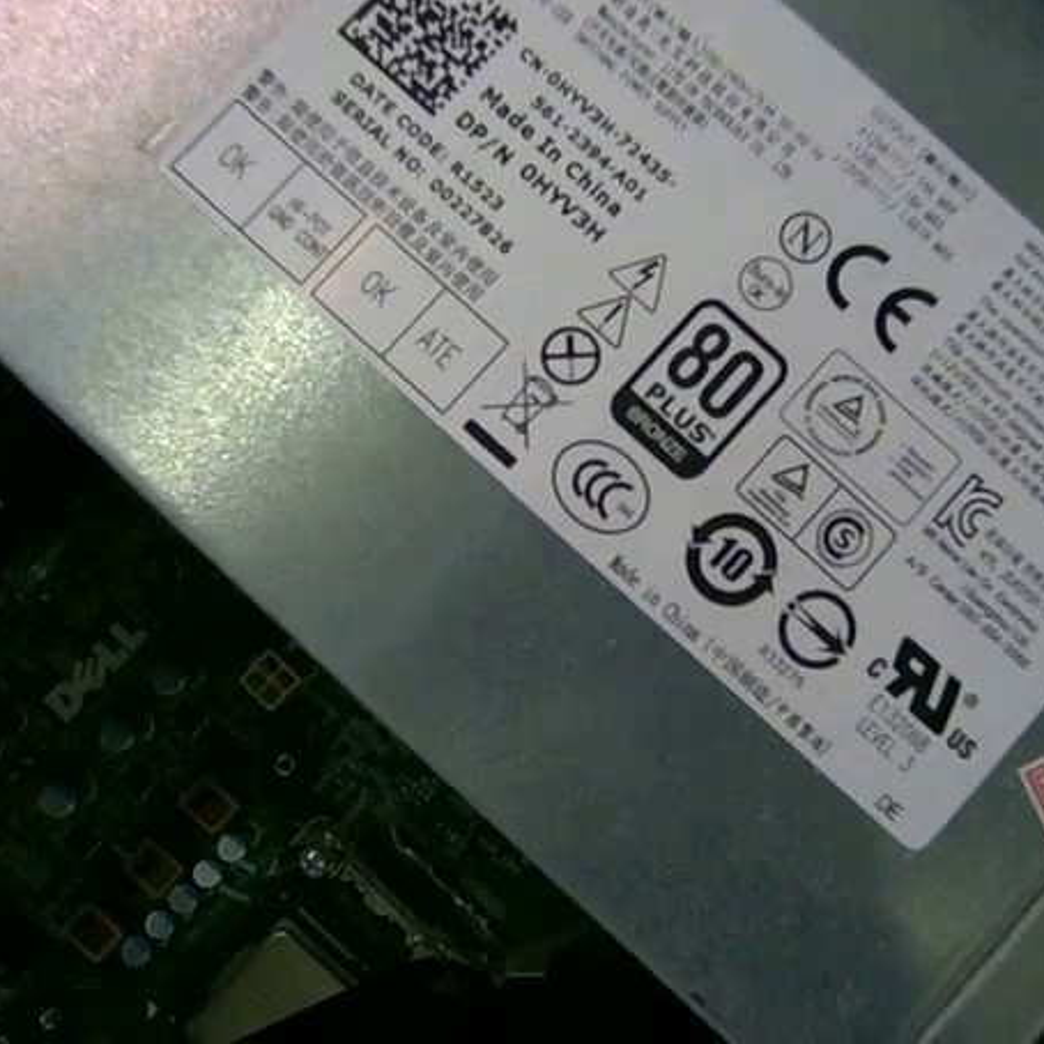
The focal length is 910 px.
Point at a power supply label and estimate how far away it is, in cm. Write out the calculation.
Location: (734, 325)
Edges: (534, 509), (895, 107)
Size in the image = √((895 - 534)² + (509 - 107)²) = 540 px
Actual size ≈ 4.2 cm
Depth = focal length × actual size / size in the image = 910 × 4.2 / 540 = 7.1 cm
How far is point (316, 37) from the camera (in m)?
0.07
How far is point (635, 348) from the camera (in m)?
0.07
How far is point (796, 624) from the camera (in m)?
0.07
